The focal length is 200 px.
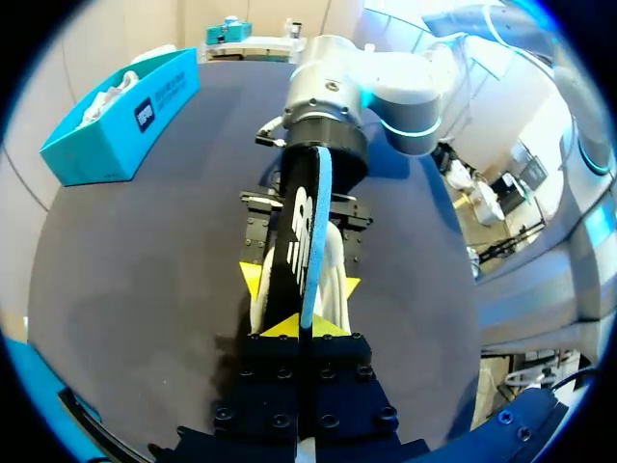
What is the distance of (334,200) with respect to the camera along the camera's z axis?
193 mm

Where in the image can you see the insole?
(301, 231)

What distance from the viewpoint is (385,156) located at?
1.251 ft

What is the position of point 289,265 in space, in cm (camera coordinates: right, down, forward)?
(-1.0, 1.7, 11.9)

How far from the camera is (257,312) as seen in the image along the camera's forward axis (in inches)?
5.46

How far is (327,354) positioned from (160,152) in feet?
1.334

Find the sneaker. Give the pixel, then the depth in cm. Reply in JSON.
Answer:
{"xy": [333, 264], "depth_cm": 14.2}

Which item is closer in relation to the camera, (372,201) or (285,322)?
(285,322)

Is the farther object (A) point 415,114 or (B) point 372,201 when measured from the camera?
(B) point 372,201

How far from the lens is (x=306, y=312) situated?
0.098m

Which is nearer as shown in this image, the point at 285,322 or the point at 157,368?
the point at 285,322

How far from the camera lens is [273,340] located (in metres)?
0.084

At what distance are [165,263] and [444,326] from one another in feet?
1.340

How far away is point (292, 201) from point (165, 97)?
41.8 centimetres

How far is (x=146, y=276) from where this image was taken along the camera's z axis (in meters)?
0.198

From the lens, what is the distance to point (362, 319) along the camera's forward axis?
0.752 ft

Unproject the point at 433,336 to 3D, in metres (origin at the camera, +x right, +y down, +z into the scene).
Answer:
(0.186, 0.147, 0.231)

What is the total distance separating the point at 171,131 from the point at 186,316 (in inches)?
14.24

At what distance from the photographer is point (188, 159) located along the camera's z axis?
0.288 metres
